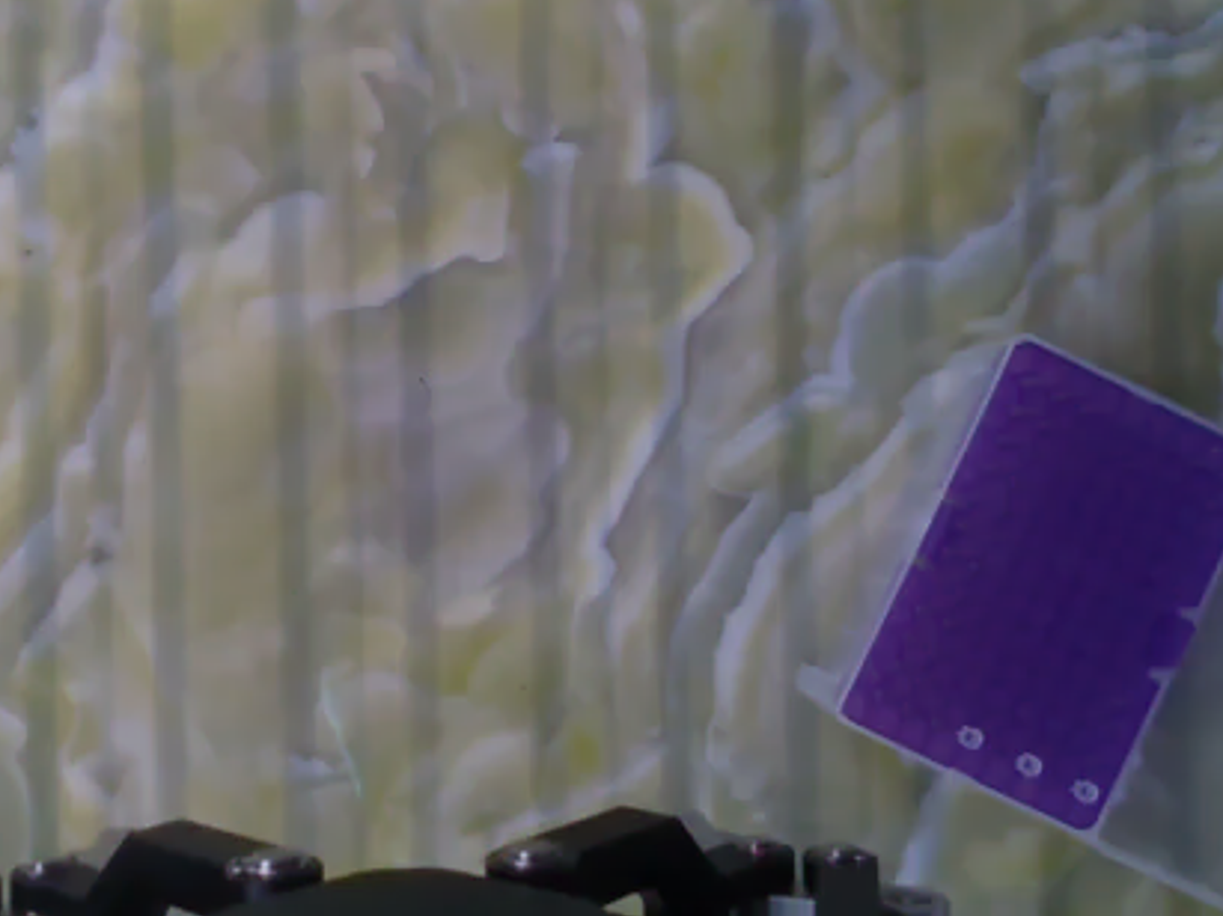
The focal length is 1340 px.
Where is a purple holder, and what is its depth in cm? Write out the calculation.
Position in the image: (1031, 640)
Endpoints: (965, 775), (1147, 397)
Size in the image = √((1147 − 965)² + (775 − 397)²) = 420 px
Actual size ≈ 11.8 cm
Depth = focal length × actual size / size in the image = 1340 × 11.8 / 420 = 37.6 cm
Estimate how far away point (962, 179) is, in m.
0.43
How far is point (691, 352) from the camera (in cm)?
42.9
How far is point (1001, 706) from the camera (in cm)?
37.5
